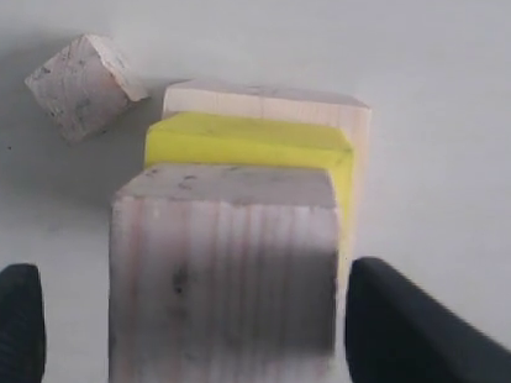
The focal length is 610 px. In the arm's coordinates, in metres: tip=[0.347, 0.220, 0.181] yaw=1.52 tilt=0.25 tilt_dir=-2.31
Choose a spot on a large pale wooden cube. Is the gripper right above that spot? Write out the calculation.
Large pale wooden cube: at (222, 250)
Going straight down, the gripper lands at: (196, 300)
Error right in the image: about 0.004 m
Error up in the image: about 0.010 m
Image right, in the arm's axes = (cos(yaw), sin(yaw)) = (cos(1.52), sin(1.52)) = (0.051, 0.999)
Image up, in the arm's axes = (-sin(yaw), cos(yaw)) = (-0.999, 0.051)
Move = error right * image right + error up * image up = 0.004 * (0.051, 0.999) + 0.010 * (-0.999, 0.051) = (-0.010, 0.005) m
Target = tip + move = (0.347, 0.220) + (-0.010, 0.005) = (0.337, 0.225) m
Distance to move = sqrt((-0.010)^2 + 0.005^2) = 0.011 m
Lined up (within 0.02 m)? 0.011 < 0.02, so yes
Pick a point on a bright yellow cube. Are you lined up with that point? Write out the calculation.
Bright yellow cube: at (204, 138)
Going straight down, the gripper lands at: (196, 300)
Error right in the image: about -0.008 m
Error up in the image: about 0.021 m
Image right, in the arm's axes = (cos(yaw), sin(yaw)) = (cos(1.52), sin(1.52)) = (0.051, 0.999)
Image up, in the arm's axes = (-sin(yaw), cos(yaw)) = (-0.999, 0.051)
Move = error right * image right + error up * image up = -0.008 * (0.051, 0.999) + 0.021 * (-0.999, 0.051) = (-0.021, -0.007) m
Target = tip + move = (0.347, 0.220) + (-0.021, -0.007) = (0.326, 0.213) m
Distance to move = sqrt((-0.021)^2 + (-0.007)^2) = 0.022 m
Lined up (within 0.02 m)? 0.022 >= 0.02, so no
